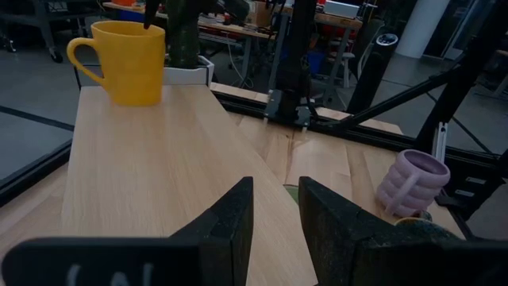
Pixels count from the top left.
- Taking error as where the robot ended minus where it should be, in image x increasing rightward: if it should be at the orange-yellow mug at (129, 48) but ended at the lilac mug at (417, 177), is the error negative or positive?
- positive
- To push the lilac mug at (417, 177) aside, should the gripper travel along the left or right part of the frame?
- right
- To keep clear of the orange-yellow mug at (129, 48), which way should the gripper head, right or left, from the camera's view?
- right
